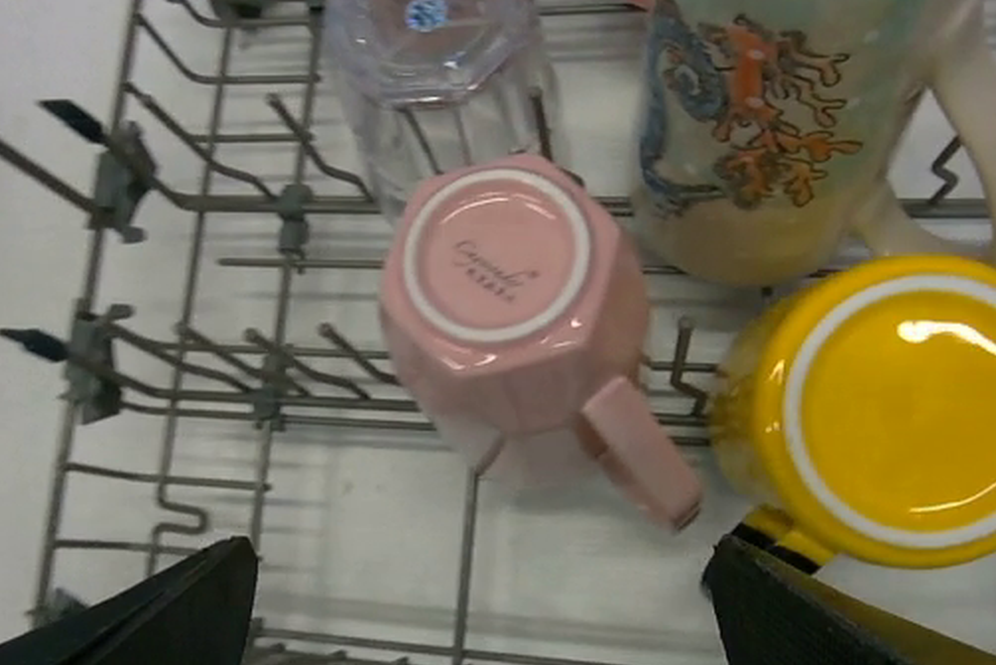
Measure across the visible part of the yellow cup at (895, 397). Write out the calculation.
Actual size ~ 8.1 cm
Edges: (840, 271), (968, 560)
Apparent size = sqrt((968 - 840)**2 + (560 - 271)**2) = 316 px
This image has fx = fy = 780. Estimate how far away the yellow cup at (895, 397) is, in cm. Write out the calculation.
Depth = focal length * actual size / apparent size = 780 * 8.1 / 316 = 20.0 cm
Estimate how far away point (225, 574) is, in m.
0.136
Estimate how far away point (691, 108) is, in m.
0.218
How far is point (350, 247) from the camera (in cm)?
36.8
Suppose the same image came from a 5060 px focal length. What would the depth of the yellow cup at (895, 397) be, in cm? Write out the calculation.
Depth = focal length * actual size / apparent size = 5060 * 8.1 / 316 = 129.7 cm
